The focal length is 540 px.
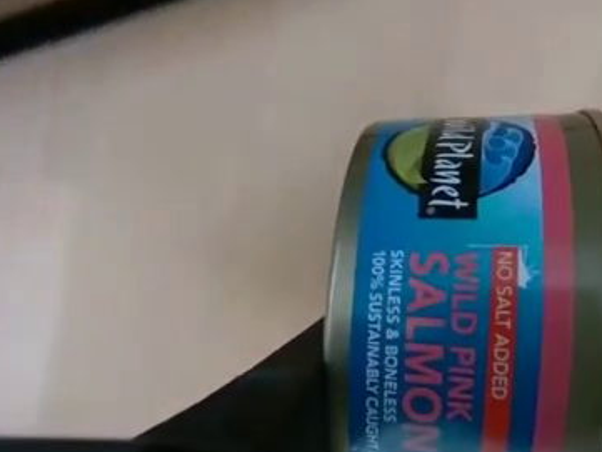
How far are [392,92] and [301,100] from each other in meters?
0.026

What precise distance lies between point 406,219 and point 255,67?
94 mm

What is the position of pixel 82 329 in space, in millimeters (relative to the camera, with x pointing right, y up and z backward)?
(-64, -31, -173)

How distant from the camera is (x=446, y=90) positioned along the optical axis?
152 mm

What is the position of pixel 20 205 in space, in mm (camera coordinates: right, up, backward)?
(-80, 5, -170)

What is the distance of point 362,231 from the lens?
0.269 feet

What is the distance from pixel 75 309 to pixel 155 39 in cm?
8.2

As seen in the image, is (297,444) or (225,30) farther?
(225,30)

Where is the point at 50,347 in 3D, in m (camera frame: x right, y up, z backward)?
(-0.074, -0.037, -0.174)

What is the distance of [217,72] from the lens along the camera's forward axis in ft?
0.523

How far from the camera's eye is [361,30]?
153 mm

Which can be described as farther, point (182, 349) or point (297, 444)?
point (182, 349)

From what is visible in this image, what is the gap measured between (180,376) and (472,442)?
11.7 cm

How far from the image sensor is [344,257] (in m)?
0.081

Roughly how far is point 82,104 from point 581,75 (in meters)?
0.142

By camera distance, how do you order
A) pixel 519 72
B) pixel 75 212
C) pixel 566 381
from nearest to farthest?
1. pixel 566 381
2. pixel 519 72
3. pixel 75 212

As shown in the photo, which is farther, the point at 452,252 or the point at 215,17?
the point at 215,17

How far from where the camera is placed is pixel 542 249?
0.070 m

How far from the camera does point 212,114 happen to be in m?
0.161

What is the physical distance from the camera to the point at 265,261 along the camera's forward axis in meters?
0.164

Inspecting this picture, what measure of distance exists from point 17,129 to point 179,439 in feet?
0.448

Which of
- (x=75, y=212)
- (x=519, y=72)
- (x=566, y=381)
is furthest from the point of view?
(x=75, y=212)

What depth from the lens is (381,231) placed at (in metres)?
0.080
